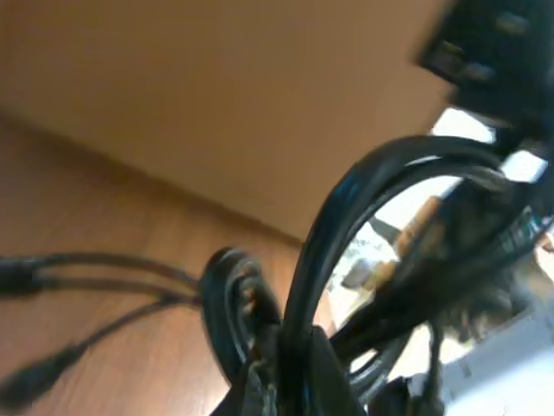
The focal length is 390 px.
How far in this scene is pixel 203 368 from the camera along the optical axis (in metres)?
0.525

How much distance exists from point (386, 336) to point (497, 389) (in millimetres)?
333

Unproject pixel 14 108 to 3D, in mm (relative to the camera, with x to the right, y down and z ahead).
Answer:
(-533, -203, 818)

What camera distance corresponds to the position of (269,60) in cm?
76.0

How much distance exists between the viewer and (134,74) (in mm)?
782

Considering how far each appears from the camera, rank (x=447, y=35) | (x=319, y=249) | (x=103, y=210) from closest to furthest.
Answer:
(x=319, y=249)
(x=447, y=35)
(x=103, y=210)

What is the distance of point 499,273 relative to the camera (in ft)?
0.412

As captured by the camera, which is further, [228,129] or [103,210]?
[228,129]

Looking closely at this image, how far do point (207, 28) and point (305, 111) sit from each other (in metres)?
0.245

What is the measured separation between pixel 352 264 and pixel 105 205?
1.923 m

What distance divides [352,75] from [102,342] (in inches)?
24.79

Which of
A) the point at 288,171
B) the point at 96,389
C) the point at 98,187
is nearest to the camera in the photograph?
the point at 96,389

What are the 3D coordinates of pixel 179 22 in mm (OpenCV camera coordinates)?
(-181, -348, 736)

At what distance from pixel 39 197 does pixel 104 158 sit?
0.680ft

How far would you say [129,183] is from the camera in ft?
2.638

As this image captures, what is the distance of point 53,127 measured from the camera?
83.3cm

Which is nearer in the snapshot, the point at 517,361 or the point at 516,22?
the point at 516,22

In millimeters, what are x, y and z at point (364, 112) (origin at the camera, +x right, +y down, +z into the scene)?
(183, -198, 798)

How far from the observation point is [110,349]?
48.7 cm

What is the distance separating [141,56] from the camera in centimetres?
76.6

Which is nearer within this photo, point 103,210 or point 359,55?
point 103,210

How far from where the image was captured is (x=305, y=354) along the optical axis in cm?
7.7

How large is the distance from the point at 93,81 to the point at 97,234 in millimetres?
340
